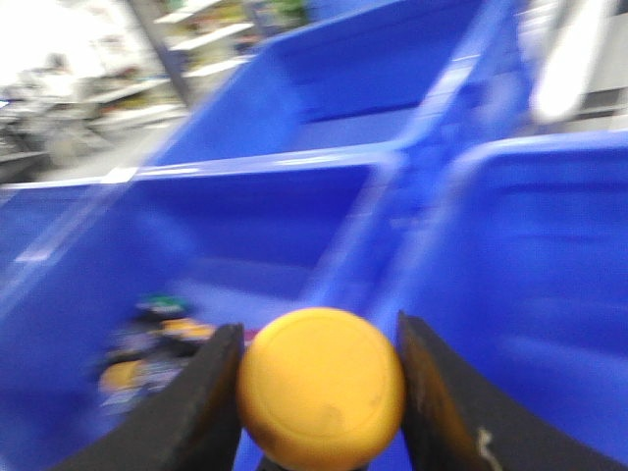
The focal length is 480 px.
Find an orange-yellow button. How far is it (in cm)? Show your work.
Location: (321, 390)
Edge pixels: (237, 389), (403, 389)
Size in pixels = 403 - 237 = 166 px
Actual size ≈ 3.4 cm
Depth = focal length · actual size / size in pixels = 480 · 3.4 / 166 = 9.8 cm
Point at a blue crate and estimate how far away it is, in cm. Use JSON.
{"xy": [515, 267], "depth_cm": 38.8}
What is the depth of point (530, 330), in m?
0.399
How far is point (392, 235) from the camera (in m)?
0.370
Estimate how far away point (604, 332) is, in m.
0.371
